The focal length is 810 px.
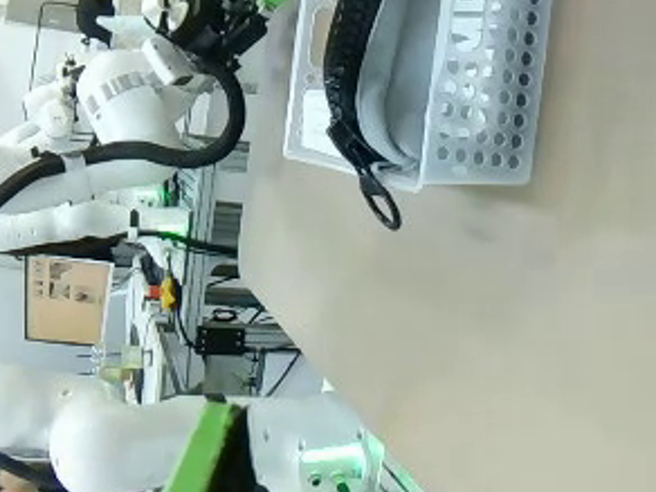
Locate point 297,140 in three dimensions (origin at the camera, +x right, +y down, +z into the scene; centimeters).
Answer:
(-2.6, -8.9, 68.6)

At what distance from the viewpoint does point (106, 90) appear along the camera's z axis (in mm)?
1026

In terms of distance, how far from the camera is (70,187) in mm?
972

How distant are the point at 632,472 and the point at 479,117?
0.678 ft

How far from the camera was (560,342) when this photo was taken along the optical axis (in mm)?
419

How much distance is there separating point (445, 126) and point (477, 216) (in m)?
0.101

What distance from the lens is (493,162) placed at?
0.451m

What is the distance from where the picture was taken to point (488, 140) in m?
0.446

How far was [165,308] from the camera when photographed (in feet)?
8.677

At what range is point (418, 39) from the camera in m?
0.475

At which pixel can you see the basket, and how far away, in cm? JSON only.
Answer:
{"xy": [481, 50], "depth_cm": 43.1}

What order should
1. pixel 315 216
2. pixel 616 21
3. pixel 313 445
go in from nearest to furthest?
pixel 616 21
pixel 315 216
pixel 313 445

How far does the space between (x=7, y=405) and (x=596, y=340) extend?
72.1 cm

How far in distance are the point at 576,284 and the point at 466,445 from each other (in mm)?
154

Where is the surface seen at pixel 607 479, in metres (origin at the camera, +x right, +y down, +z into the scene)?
(0.134, 0.117, 0.373)

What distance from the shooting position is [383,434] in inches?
25.21

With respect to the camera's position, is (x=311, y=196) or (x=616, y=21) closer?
(x=616, y=21)

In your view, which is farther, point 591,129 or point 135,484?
point 135,484
